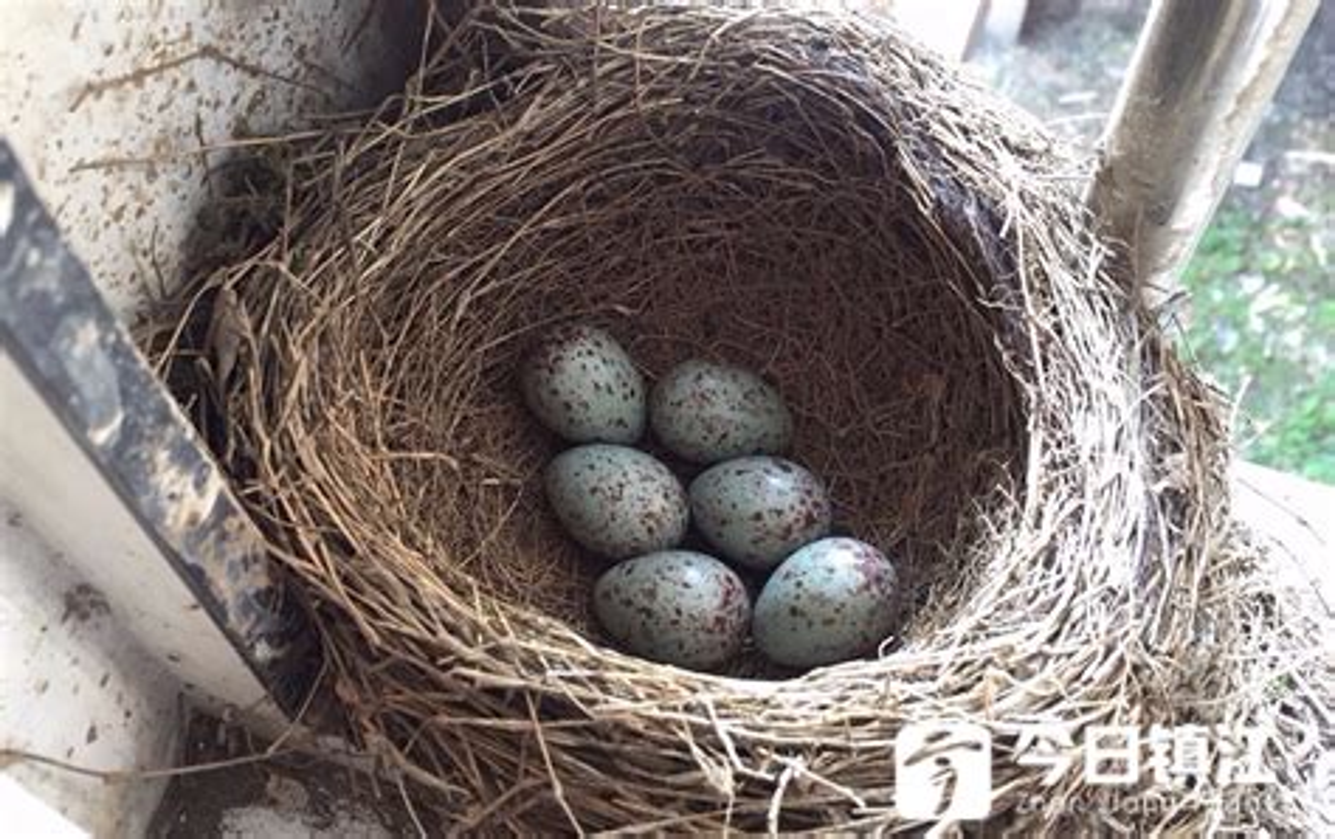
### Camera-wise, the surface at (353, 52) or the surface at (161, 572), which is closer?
surface at (161, 572)

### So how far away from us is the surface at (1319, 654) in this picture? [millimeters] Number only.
449

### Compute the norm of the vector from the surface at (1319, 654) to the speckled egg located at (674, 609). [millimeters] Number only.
126

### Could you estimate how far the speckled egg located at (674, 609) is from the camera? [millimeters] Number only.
424

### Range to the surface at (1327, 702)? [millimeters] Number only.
446

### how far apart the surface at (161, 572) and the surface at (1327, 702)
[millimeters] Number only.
221

